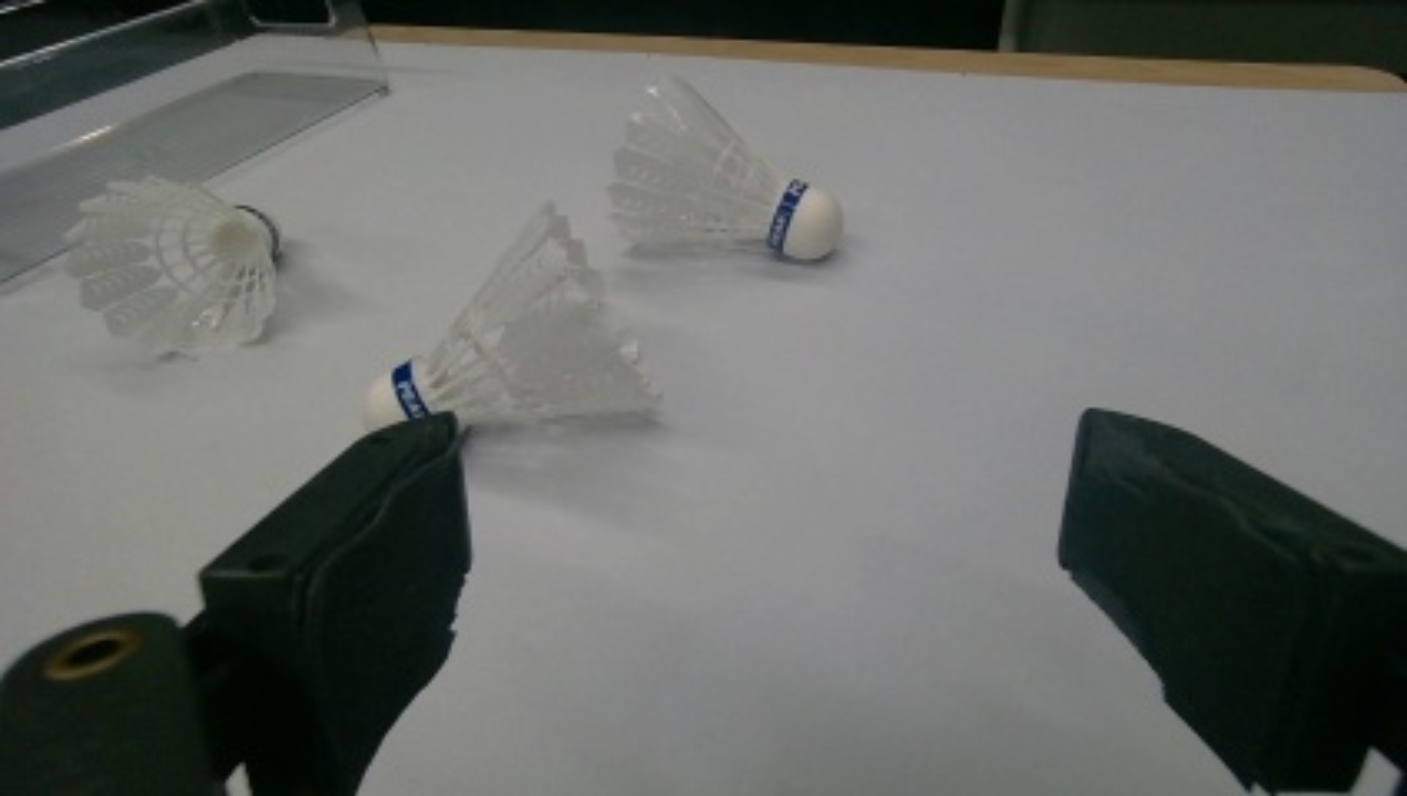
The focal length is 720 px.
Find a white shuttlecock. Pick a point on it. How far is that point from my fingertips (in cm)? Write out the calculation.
Where the fingertips would meet: pixel (759, 440), depth: about 11.2 cm
White shuttlecock: pixel (174, 253), depth: about 25.9 cm
Forward = object depth - fingertip depth = 25.9 - 11.2 = 14.7 cm
Right of the fingertips: about -20.0 cm
Down from the fingertips: about -5.9 cm
Distance = sqrt(forward^2 + right^2 + down^2) = sqrt(14.7^2 + (-20.0)^2 + (-5.9)^2) = 25.5 cm
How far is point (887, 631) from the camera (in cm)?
15.5
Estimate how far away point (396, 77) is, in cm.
48.8
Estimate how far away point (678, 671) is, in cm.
15.4
